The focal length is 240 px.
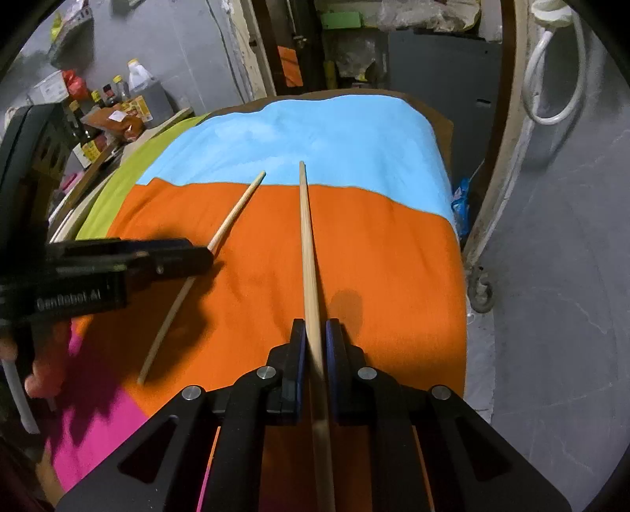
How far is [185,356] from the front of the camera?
0.399ft

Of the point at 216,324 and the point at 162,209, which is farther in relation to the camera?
the point at 162,209

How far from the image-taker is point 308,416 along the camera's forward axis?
0.308 feet

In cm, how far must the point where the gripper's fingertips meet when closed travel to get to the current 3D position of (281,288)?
3.0

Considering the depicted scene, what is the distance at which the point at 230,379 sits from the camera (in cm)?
11.1

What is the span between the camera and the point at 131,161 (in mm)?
322

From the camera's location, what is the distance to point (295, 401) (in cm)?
6.6

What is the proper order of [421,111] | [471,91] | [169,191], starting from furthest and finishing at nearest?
[471,91] → [421,111] → [169,191]

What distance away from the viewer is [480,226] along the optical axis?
0.737 metres

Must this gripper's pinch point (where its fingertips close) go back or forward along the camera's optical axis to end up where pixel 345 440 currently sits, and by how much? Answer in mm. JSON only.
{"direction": "back", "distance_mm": 43}

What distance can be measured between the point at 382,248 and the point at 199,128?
32.9 centimetres

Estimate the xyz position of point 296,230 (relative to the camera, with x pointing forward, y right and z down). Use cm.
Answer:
(15.6, -1.1, -2.1)

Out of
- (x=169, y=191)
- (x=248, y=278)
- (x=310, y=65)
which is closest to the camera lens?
(x=248, y=278)

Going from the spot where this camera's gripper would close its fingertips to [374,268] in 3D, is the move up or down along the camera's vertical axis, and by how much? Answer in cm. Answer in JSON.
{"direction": "up", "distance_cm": 3.3}

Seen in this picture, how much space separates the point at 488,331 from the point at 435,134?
0.832 metres

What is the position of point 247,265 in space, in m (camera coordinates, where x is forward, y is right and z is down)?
(0.150, -0.041, 0.001)

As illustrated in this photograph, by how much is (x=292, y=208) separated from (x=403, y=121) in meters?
0.160

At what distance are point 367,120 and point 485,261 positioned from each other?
3.031 ft

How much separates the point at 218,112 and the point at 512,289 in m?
0.975

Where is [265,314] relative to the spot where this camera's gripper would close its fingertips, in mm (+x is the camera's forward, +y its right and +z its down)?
(0, -27, -8)

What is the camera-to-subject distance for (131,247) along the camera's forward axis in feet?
0.447

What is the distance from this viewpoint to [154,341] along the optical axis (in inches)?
5.01

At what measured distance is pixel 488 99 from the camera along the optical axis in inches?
23.49

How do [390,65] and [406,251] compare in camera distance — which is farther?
[390,65]

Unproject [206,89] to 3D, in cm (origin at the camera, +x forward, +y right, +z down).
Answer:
(51.3, -30.6, -49.8)

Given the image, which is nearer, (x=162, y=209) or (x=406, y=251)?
(x=406, y=251)

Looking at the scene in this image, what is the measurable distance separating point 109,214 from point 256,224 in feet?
0.821
